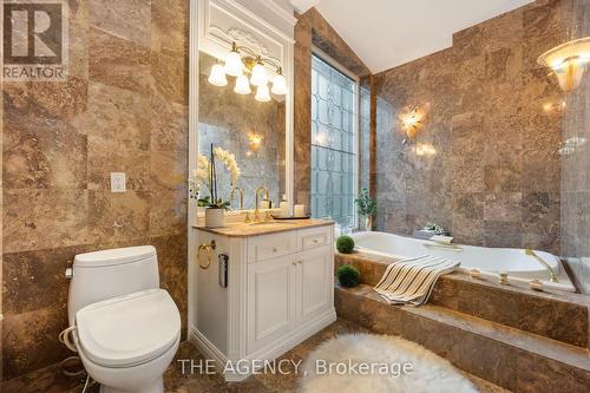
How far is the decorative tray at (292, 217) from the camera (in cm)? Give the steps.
Endpoints: (271, 217), (310, 217)
True size ≈ 33.8 cm
Size in pixels = 310 - 271 = 39 px
Focal length ≈ 250 px
Distance = focal length × true size / size in pixels = 250 × 33.8 / 39 = 216.7 cm
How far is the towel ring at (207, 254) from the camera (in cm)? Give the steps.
Endpoints: (212, 239), (204, 269)
True size ≈ 20.5 cm
Size in pixels = √((212 - 204)² + (269 - 239)²) = 31 px
Distance = focal length × true size / size in pixels = 250 × 20.5 / 31 = 165.3 cm
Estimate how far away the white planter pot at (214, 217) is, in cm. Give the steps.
Endpoints: (214, 207), (214, 227)
True size ≈ 13.6 cm
Size in pixels = 227 - 207 = 20 px
Distance = focal length × true size / size in pixels = 250 × 13.6 / 20 = 170.0 cm
